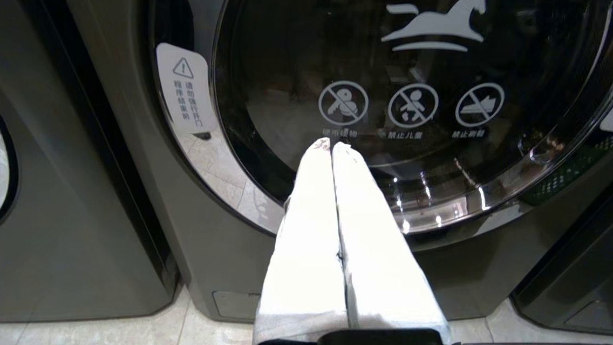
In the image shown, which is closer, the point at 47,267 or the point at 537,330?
the point at 47,267

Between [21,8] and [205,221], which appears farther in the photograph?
[205,221]

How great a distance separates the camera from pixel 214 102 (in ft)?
1.17

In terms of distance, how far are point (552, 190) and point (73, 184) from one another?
638 millimetres

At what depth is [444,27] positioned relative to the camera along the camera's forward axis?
1.082ft

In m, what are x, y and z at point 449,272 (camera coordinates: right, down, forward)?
(0.246, 0.172, 0.612)

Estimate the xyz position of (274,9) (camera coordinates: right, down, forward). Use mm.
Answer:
(-28, -144, 315)

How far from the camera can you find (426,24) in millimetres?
327

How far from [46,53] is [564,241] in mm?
823

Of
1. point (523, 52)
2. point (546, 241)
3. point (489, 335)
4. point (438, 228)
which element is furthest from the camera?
point (489, 335)

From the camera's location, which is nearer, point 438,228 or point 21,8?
point 21,8

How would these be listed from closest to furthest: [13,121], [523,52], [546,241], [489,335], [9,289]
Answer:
[523,52], [13,121], [546,241], [9,289], [489,335]

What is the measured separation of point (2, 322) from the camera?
726mm

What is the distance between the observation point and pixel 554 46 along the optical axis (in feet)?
1.14

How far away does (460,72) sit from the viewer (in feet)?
1.18

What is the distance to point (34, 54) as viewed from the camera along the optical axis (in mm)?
360

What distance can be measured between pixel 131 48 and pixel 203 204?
217 millimetres

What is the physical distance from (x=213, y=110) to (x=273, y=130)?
0.07 m

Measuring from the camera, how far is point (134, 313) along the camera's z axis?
0.73 meters

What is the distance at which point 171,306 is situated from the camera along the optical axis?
77.9 centimetres

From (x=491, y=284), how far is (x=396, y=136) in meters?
0.42

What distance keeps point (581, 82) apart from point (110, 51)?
47.7 cm

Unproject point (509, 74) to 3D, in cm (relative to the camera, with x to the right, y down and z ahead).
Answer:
(20.7, -10.0, 36.5)
